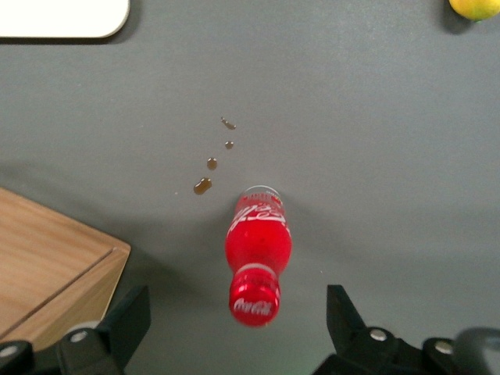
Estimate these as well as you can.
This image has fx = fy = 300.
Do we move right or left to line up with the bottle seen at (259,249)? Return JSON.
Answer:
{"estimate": "right"}
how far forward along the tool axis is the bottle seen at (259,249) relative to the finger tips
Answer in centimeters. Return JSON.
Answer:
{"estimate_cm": 4.2}
